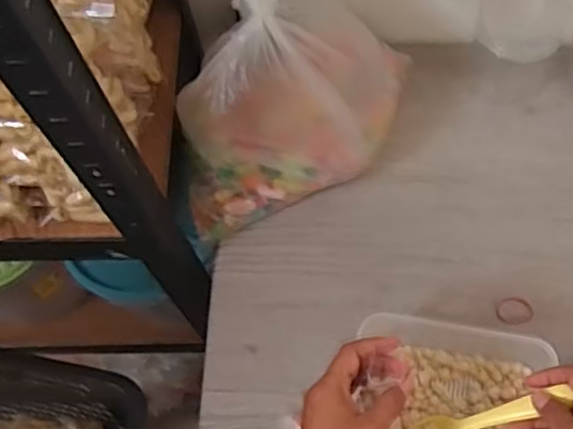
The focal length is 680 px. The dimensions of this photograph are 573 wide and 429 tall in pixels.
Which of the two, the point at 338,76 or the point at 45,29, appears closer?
the point at 45,29

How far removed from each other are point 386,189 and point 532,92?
0.22 m

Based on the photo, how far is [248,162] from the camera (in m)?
0.72

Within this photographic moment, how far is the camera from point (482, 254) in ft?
2.36

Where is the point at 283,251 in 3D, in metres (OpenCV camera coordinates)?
(0.000, 0.043, 0.760)

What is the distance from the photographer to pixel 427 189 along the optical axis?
0.77 m

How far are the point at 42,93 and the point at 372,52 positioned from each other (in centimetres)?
35.1

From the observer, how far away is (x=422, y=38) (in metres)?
0.81

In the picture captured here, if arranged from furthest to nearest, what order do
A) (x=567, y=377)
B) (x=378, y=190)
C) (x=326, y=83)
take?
(x=378, y=190) → (x=326, y=83) → (x=567, y=377)

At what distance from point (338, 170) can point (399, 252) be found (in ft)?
0.36

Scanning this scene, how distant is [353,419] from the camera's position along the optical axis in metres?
0.48

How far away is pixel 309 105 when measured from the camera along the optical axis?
67.2 cm

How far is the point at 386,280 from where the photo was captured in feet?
2.39

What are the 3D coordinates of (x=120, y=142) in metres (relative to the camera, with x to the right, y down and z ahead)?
(-0.131, -0.055, 0.581)

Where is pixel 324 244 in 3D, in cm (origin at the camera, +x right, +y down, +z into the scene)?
(4.5, 3.5, 75.9)

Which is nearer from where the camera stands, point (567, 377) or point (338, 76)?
point (567, 377)

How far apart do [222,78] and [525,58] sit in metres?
0.35

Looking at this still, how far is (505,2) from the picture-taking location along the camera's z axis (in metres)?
0.74

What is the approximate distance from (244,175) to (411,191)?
188 millimetres

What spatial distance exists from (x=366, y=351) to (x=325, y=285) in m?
0.21

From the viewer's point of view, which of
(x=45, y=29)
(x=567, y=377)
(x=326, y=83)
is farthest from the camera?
(x=326, y=83)

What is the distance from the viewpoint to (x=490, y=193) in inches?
29.59
